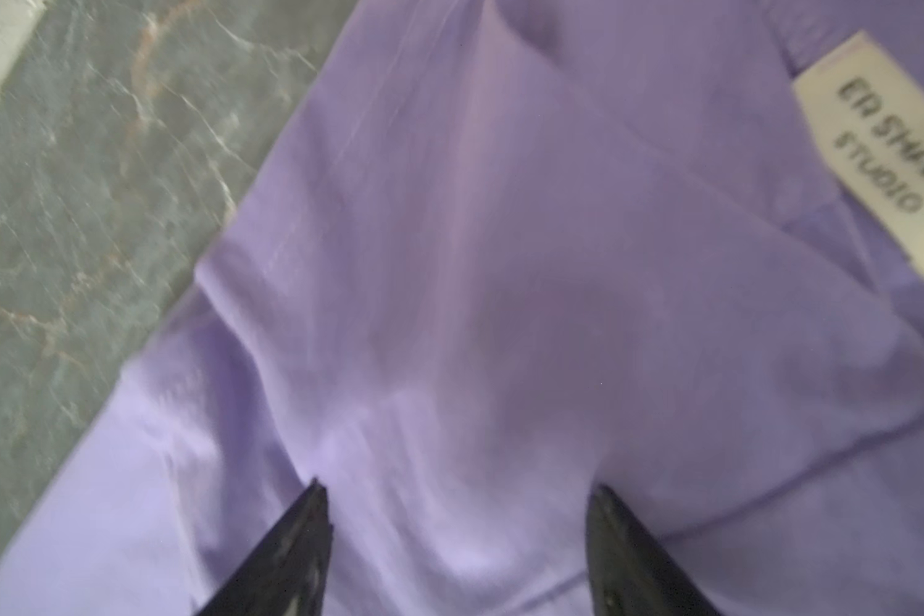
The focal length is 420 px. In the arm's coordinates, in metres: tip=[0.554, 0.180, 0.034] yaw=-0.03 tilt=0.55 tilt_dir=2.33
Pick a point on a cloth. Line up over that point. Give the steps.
Cloth: pixel (433, 365)
Where the gripper would land: (471, 478)
Offset right in the picture ≈ -0.012 m
Offset up in the picture ≈ 0.026 m
Picture right, in the arm's axes = (cos(yaw), sin(yaw)) = (cos(-0.03), sin(-0.03)) = (1.000, -0.030)
Picture up, in the arm's axes = (-sin(yaw), cos(yaw)) = (0.030, 1.000)
Move = offset right * picture right + offset up * picture up = -0.012 * (1.000, -0.030) + 0.026 * (0.030, 1.000) = (-0.011, 0.026) m
Goal = tip + move = (0.554, 0.180) + (-0.011, 0.026) = (0.543, 0.206) m
Distance to move = sqrt((-0.011)^2 + 0.026^2) = 0.028 m
Lined up before the move (within 0.02 m)? 0.028 >= 0.02, so no
